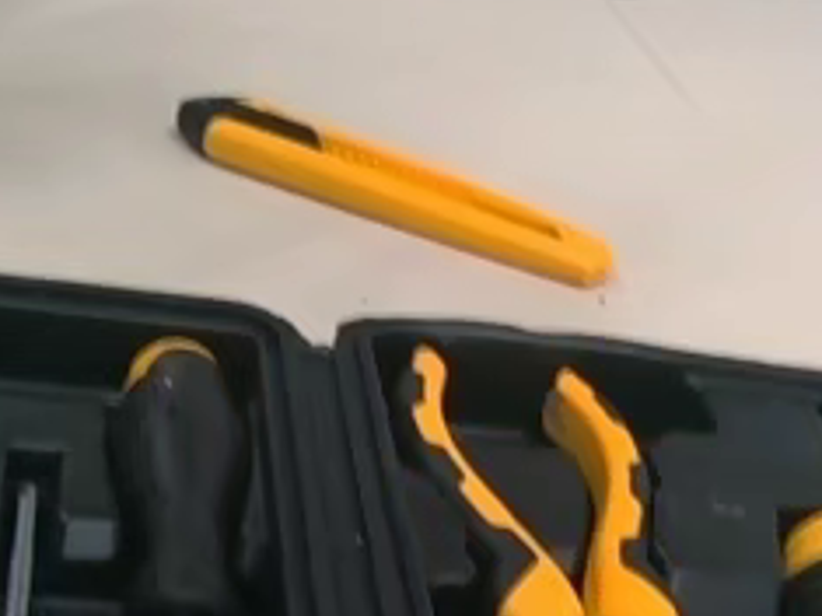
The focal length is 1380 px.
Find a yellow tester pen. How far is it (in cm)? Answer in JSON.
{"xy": [253, 138], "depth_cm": 43.0}
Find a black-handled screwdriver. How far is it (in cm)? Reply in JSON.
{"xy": [176, 425], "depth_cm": 26.7}
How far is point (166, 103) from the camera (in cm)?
46.5
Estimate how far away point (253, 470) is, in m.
0.27
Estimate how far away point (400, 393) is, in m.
0.29
